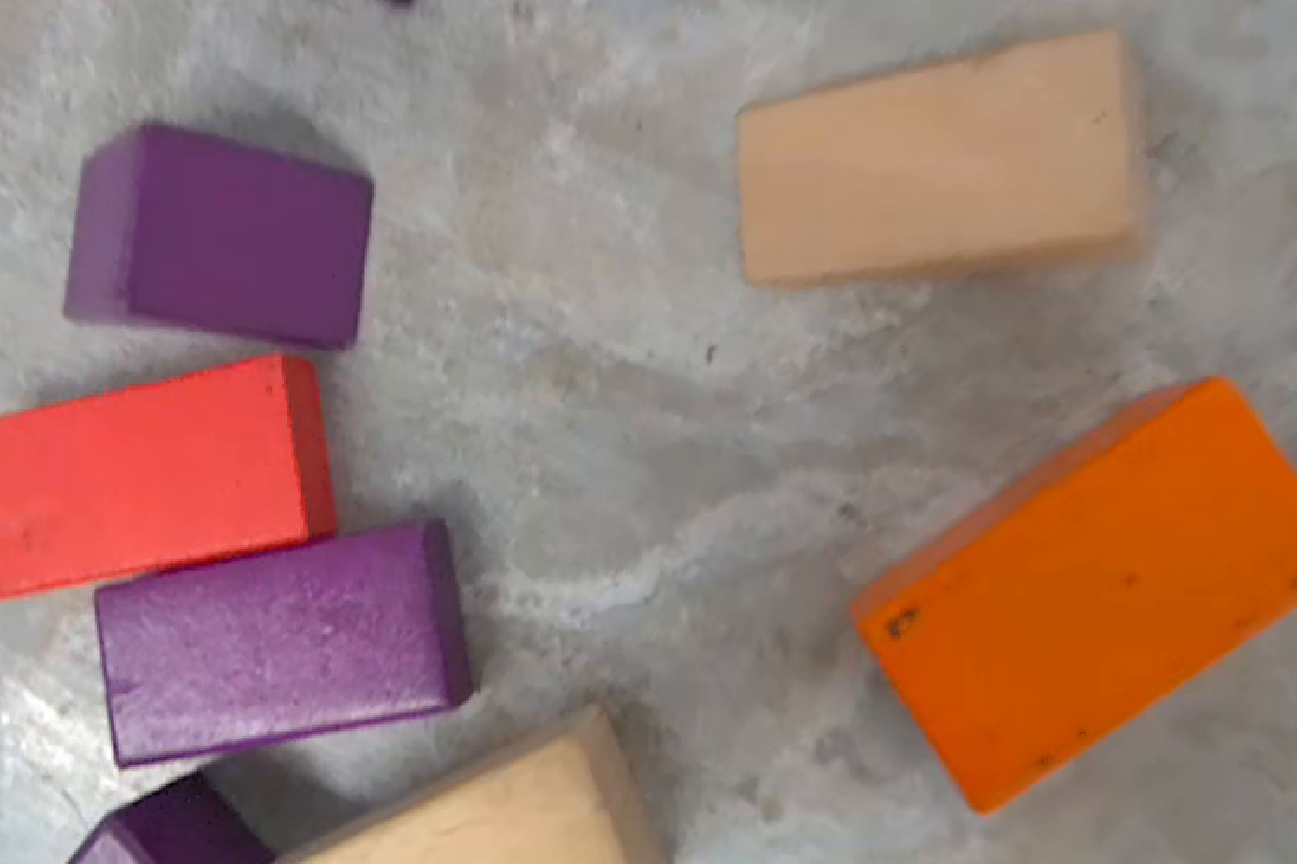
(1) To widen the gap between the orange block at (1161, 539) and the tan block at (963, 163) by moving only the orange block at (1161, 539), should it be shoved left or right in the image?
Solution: right
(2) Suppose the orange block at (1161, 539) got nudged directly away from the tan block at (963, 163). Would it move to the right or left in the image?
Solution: right
